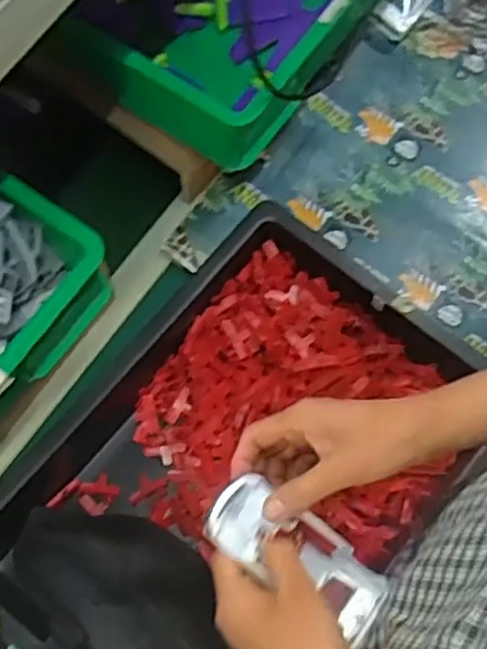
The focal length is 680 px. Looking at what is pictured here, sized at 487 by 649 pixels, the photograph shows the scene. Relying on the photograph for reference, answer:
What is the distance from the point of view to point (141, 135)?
29.40 inches

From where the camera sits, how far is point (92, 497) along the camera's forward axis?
2.117 feet

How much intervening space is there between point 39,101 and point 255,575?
61.2 cm

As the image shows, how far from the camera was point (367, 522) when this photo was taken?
61.3cm

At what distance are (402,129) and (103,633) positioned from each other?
2.077 ft

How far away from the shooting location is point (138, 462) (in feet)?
2.156

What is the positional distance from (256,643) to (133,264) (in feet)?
1.541

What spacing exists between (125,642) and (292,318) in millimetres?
327

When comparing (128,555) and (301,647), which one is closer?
(301,647)

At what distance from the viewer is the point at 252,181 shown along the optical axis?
0.788 meters

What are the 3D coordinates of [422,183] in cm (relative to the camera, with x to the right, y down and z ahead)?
(19.9, -15.0, 81.6)

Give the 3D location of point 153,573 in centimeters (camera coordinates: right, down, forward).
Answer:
(-7.3, 20.3, 52.9)

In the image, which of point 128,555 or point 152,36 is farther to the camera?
point 152,36

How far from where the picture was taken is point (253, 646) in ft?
1.265

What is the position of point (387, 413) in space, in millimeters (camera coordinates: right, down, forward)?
(92, 59, 439)

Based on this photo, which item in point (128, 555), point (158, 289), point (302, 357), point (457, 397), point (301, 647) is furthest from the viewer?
point (158, 289)

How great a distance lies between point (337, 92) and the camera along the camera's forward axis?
83.6 centimetres

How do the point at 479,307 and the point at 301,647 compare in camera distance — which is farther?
the point at 479,307

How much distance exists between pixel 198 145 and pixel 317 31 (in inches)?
5.94

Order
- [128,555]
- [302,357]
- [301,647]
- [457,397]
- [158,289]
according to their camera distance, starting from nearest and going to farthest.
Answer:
[301,647], [457,397], [128,555], [302,357], [158,289]

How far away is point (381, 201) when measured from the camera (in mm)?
797

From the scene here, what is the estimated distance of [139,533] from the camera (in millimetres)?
555

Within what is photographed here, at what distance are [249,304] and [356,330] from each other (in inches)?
4.17
